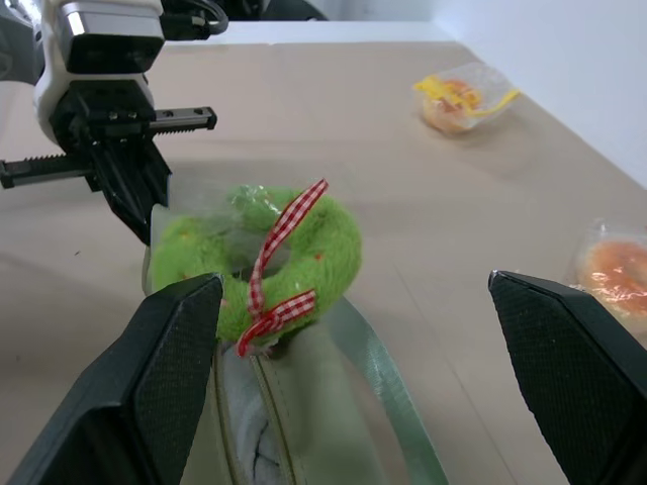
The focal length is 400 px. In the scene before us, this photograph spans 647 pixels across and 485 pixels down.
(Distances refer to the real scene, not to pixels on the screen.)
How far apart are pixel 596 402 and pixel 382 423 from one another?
22.6cm

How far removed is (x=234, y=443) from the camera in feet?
0.616

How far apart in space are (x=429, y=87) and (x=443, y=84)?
0.023m

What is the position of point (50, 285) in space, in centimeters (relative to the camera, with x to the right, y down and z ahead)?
(-21.1, 3.3, 31.1)

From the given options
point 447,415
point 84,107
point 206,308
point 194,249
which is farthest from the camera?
point 447,415

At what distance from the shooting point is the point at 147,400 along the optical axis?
0.199 ft

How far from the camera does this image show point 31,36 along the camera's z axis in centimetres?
22.8

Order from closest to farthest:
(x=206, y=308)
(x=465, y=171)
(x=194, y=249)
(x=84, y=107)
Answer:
1. (x=206, y=308)
2. (x=194, y=249)
3. (x=84, y=107)
4. (x=465, y=171)

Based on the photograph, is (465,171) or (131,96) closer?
(131,96)

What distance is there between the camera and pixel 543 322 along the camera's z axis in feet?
0.259

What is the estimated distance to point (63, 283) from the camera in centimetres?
31.4

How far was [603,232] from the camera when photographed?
401 mm

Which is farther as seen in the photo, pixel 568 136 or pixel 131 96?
pixel 568 136

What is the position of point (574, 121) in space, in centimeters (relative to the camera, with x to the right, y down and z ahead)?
(36.6, -17.5, 57.1)

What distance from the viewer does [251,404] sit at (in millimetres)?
183

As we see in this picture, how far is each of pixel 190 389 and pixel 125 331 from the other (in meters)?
0.018

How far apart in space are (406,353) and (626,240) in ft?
0.848

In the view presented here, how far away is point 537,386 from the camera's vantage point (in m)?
0.081

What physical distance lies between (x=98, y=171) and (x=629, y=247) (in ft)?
1.438

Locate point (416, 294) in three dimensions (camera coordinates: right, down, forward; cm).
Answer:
(8.2, 4.4, 34.2)

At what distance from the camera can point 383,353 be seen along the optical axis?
0.977 feet

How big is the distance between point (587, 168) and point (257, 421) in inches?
20.98

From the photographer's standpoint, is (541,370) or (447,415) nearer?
(541,370)
